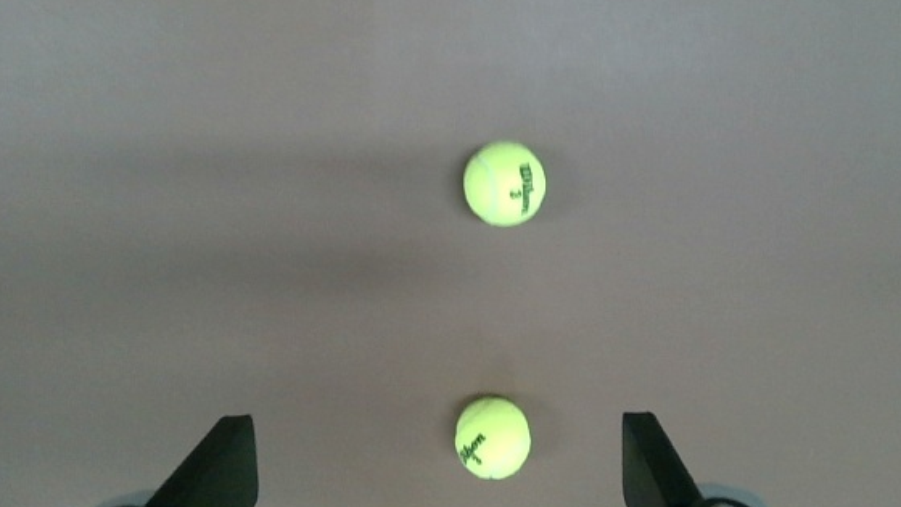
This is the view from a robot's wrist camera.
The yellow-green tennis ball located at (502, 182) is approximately 0.07 metres in width.
